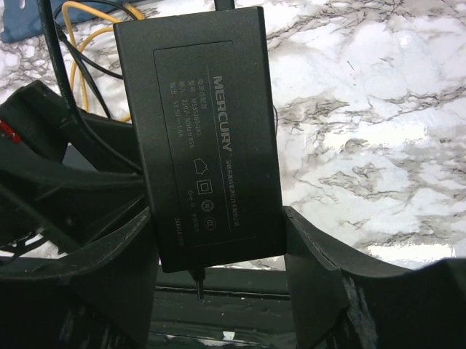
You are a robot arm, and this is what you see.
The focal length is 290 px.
Query: Check whether the black power brick measures more than 0.1 meters from side to side. Yes or no?
Result: no
Query: What's the depth of the black power brick in this frame in m? Tell me briefly.
Result: The z-distance from the camera to the black power brick is 0.115 meters.
Query: Whats the length of the black power brick
In m, please. Tell me briefly.
Result: A ruler laid along the black power brick would read about 0.103 meters.
